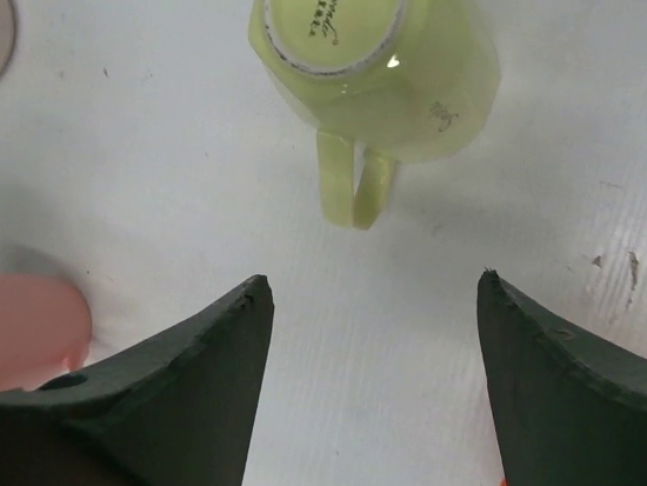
1. Forward distance along the approach axis, fingertips to the cup at 372,42?
~53 mm
